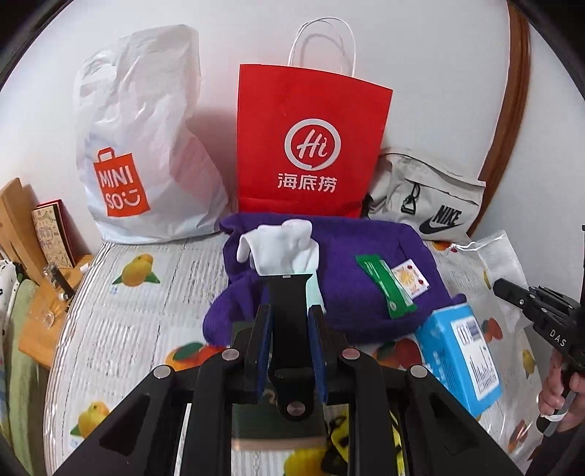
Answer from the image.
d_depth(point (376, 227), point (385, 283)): 71 millimeters
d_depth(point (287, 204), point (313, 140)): 77 millimeters
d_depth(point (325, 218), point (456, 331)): 165 millimeters
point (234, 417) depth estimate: 137 millimeters
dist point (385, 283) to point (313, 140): 241 millimeters
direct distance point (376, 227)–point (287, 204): 168 millimeters
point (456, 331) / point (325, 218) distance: 272 millimeters
